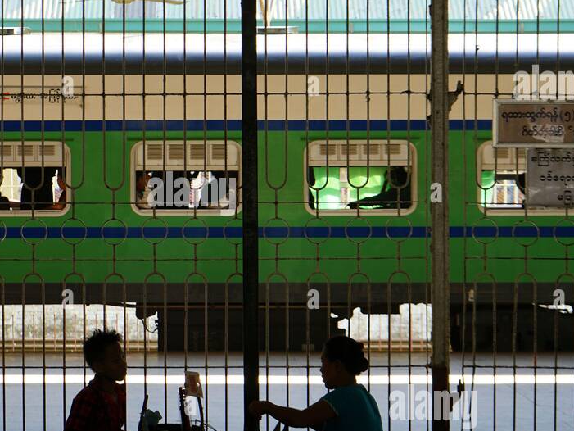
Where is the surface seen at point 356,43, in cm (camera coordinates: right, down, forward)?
(73, -182, 1255)

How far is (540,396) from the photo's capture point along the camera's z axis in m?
11.5

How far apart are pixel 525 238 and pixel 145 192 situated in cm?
406

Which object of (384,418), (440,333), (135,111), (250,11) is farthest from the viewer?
(135,111)

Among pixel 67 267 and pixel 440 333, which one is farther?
pixel 67 267

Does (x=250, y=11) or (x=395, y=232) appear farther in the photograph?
(x=395, y=232)

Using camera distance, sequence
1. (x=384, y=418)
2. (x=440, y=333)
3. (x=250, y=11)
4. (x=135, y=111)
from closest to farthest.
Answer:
1. (x=250, y=11)
2. (x=440, y=333)
3. (x=384, y=418)
4. (x=135, y=111)

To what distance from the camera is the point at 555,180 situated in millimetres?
7596

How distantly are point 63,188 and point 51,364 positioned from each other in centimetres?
204

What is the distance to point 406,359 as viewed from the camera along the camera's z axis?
1363 cm

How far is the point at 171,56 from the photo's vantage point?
40.7 ft

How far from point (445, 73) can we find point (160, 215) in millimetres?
5627

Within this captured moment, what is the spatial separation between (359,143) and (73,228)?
3181 mm

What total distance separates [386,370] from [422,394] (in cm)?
148

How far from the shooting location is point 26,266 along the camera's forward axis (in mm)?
12263

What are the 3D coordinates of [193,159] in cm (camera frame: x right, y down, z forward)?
(-98, -59, 1224)

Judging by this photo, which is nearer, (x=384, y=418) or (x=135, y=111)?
(x=384, y=418)

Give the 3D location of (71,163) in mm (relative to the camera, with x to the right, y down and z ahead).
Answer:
(-2294, -556, 12379)

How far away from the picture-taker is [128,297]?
12.7 metres

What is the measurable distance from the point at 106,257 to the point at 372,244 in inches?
113

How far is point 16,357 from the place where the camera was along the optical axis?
13.3 m

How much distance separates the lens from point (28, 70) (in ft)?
40.8

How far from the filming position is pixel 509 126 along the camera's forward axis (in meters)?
7.54
